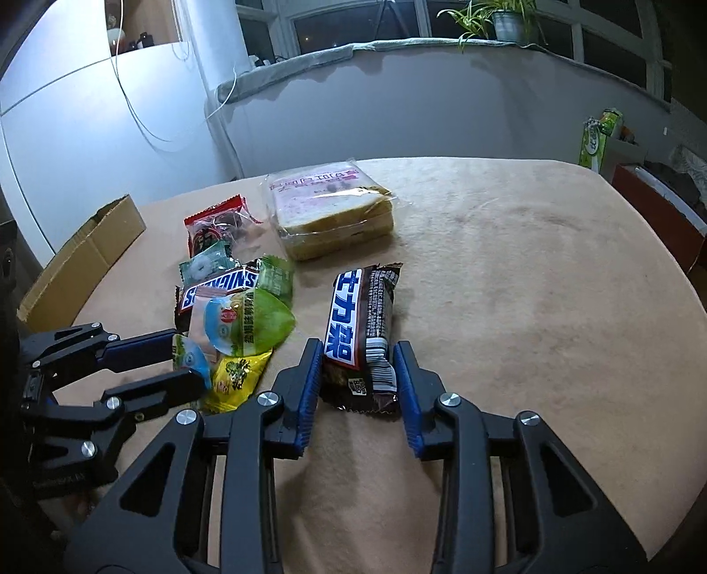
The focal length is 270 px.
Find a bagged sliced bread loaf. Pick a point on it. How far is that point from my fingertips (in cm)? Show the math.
Where the fingertips would meet: pixel (357, 354), depth: about 12.9 cm
Bagged sliced bread loaf: pixel (327, 208), depth: about 18.6 cm
Ahead = object depth - fingertip depth = 18.6 - 12.9 = 5.7 cm
Right of the fingertips: about -2.0 cm
Down from the fingertips: about -8.6 cm
Total distance = sqrt(ahead^2 + right^2 + down^2) = sqrt(5.7^2 + (-2.0)^2 + (-8.6)^2) = 10.5 cm
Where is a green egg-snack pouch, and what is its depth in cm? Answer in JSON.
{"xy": [244, 323], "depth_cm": 13.9}
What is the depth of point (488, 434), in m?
0.062
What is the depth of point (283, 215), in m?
0.189
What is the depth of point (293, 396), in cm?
8.2
